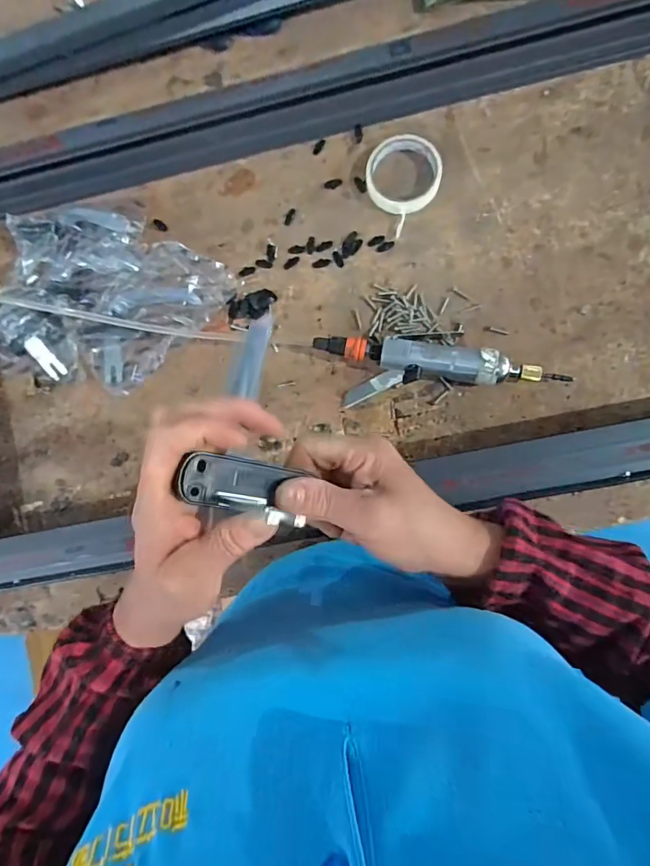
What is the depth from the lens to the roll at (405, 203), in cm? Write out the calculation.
Edge pixels: (394, 135), (394, 241)
Real size across the view ~ 13.1 cm
Apparent size = 241 - 135 = 106 px
Focal length ~ 460 px
Distance from the camera = focal length * real size / apparent size = 460 * 13.1 / 106 = 56.8 cm
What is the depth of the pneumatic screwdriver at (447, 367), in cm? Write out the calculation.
Edge pixels: (312, 342), (571, 381)
Real size across the view ~ 30.9 cm
Apparent size = sqrt((571 - 312)**2 + (381 - 342)**2) = 262 px
Distance from the camera = focal length * real size / apparent size = 460 * 30.9 / 262 = 54.3 cm
